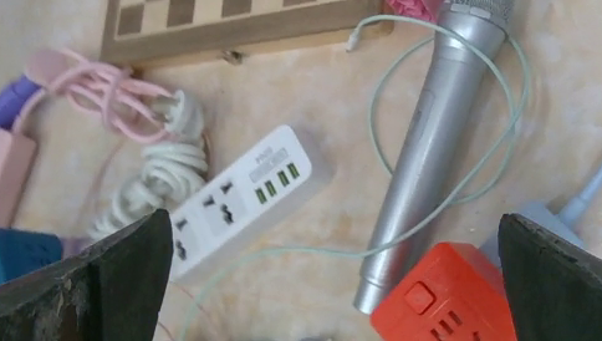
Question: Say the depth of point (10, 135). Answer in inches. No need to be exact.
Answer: around 22in

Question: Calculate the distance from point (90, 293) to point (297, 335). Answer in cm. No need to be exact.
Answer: around 31cm

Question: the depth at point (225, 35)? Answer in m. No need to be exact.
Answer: around 0.45m

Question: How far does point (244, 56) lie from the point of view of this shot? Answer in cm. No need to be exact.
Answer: around 47cm

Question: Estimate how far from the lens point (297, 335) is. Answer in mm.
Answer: around 398mm

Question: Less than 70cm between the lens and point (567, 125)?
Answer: yes

